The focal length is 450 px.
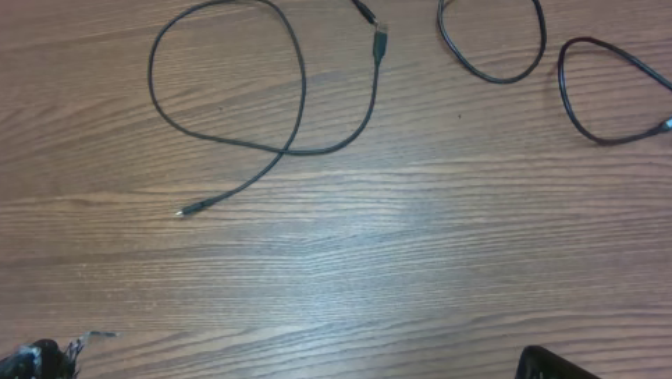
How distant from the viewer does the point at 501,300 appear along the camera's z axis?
1.516 ft

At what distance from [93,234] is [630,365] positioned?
572mm

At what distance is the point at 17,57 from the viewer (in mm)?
565

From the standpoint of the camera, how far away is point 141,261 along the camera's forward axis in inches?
19.25

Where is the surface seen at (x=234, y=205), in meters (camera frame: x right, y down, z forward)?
(-0.115, 0.018, 0.500)

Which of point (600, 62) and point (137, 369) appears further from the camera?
point (600, 62)

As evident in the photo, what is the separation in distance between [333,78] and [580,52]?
0.899 feet

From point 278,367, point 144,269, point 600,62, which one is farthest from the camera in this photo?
point 600,62

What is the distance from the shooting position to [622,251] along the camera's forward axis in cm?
46.8

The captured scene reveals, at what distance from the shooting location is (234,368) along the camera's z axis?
45.7 cm

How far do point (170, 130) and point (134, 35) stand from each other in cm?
14.5

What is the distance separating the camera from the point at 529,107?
0.51 meters

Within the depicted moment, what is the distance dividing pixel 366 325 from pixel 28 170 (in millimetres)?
445

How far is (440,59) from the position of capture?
531 millimetres

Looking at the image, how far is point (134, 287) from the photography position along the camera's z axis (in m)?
0.48

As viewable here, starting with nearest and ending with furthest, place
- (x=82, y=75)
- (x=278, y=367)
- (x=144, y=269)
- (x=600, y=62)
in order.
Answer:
(x=278, y=367) → (x=144, y=269) → (x=600, y=62) → (x=82, y=75)

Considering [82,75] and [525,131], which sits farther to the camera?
[82,75]

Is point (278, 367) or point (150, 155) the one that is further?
point (150, 155)

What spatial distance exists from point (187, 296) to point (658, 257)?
481mm

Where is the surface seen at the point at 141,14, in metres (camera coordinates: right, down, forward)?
(-0.253, -0.227, 0.569)

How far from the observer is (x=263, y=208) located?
497 mm

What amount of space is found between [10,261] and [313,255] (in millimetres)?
360

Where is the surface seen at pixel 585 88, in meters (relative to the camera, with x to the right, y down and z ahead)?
(0.268, -0.109, 0.512)
